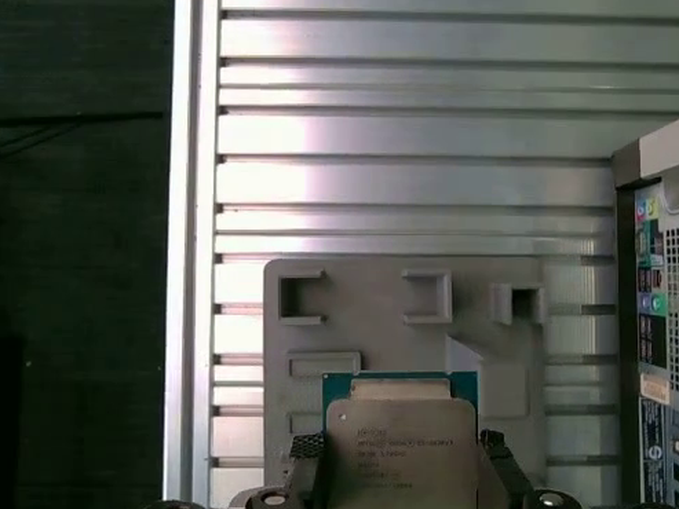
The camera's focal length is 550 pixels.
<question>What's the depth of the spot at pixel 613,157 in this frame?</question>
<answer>41.3 cm</answer>
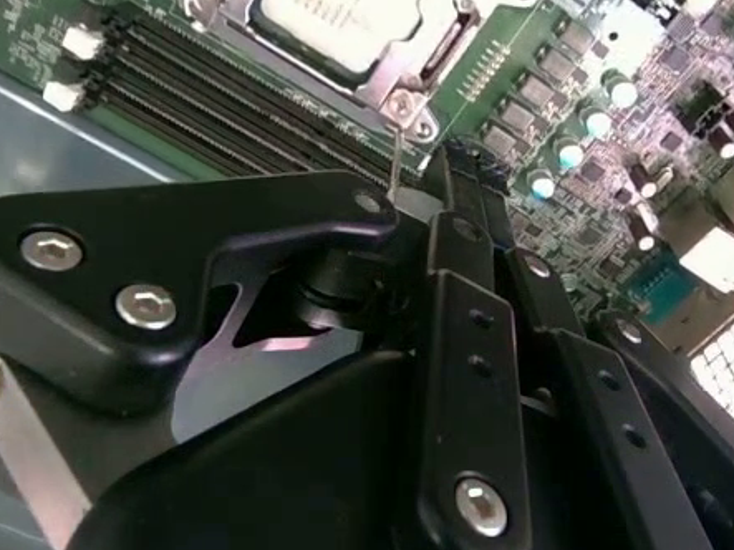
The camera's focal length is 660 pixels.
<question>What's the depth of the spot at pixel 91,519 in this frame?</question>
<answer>5.8 cm</answer>
